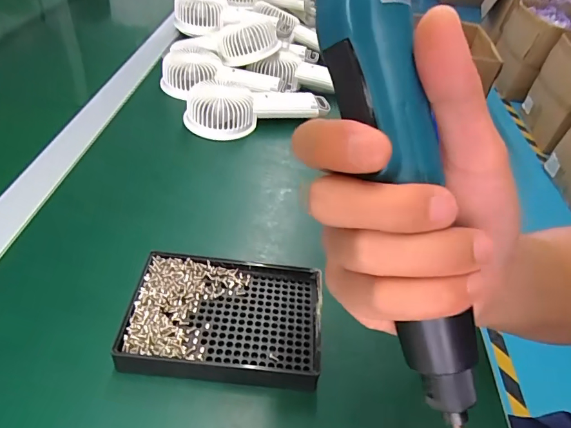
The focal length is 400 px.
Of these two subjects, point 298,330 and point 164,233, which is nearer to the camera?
point 298,330

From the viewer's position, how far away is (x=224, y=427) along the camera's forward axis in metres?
0.254

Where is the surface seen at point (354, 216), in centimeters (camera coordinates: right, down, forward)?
(2.5, 0.1, 14.5)

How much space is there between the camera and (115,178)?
1.328ft

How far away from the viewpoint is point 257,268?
0.325 meters

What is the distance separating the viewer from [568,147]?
156.3 centimetres

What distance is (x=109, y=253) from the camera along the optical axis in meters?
0.345

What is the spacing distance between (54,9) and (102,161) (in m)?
0.808

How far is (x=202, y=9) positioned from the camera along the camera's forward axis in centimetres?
57.2

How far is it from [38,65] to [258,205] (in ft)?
4.020

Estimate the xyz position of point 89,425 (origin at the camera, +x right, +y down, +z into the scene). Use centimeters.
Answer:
(-12.1, 13.1, 24.5)

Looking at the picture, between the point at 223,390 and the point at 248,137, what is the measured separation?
0.998 feet

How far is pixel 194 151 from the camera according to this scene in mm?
457

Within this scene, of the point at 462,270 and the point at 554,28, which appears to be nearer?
the point at 462,270

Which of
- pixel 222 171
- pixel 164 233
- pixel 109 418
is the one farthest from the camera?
pixel 222 171

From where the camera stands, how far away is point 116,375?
0.878 feet

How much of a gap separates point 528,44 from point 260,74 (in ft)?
6.298

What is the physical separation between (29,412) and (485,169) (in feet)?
0.953

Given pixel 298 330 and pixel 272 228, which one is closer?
pixel 298 330

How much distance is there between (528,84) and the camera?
2105mm

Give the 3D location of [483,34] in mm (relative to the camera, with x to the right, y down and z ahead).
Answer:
(917, -833, 1842)

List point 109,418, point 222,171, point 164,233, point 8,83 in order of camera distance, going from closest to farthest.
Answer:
point 109,418 → point 164,233 → point 222,171 → point 8,83

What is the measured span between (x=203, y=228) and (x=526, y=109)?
2.176m
